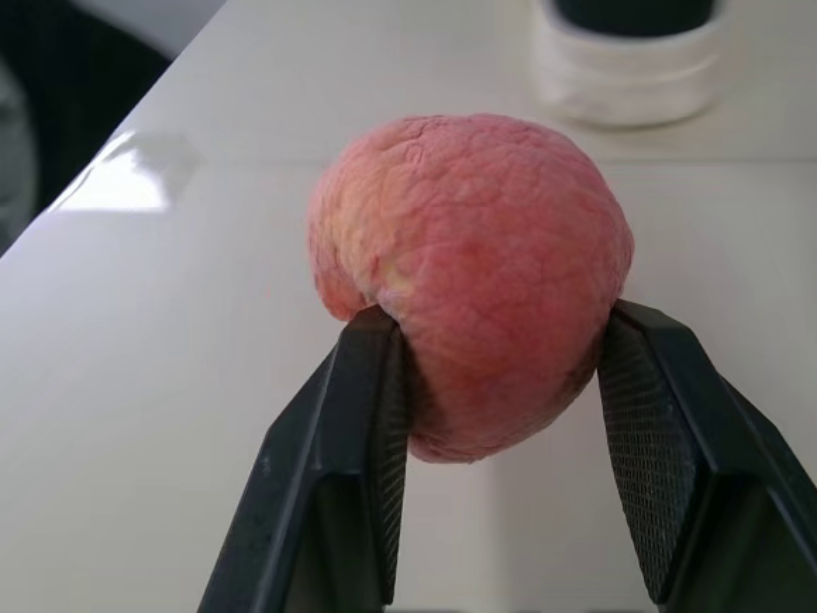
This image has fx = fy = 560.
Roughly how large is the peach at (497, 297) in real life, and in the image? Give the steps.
Real size ≈ 5.5 cm
Edges: (393, 123), (563, 408)
Size in the image = √((563 - 393)² + (408 - 123)²) = 332 px
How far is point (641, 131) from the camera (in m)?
0.261
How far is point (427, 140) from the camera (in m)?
0.089
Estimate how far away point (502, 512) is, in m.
0.121
